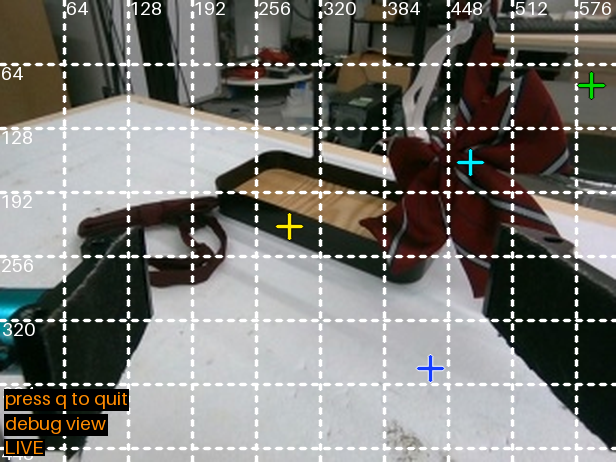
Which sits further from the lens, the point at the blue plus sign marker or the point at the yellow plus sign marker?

the point at the yellow plus sign marker

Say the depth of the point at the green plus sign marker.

162cm

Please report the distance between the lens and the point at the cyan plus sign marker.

26cm

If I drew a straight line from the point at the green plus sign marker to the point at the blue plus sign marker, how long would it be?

178cm

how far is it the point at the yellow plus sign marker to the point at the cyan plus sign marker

14cm

